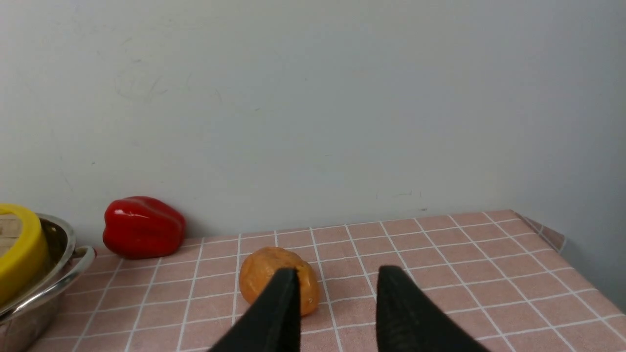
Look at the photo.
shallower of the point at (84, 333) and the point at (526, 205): The point at (84, 333).
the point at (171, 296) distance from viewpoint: 18.8 inches.
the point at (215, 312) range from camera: 17.7 inches.
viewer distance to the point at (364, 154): 23.3 inches.
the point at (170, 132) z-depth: 22.0 inches.
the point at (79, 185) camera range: 22.7 inches.
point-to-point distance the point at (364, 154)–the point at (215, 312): 10.8 inches.
